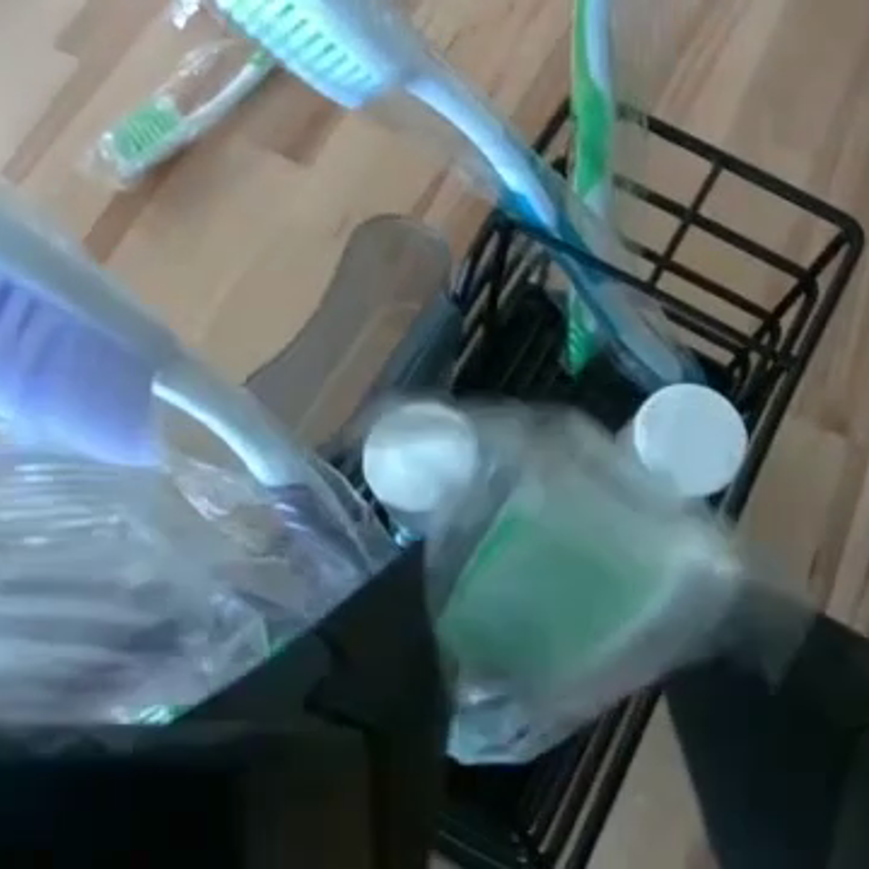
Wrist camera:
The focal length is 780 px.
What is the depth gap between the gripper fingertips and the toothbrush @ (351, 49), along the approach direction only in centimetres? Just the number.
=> 3.6
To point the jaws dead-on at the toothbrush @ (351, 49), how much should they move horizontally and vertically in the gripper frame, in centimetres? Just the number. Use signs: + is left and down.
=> [3.0, -7.1]
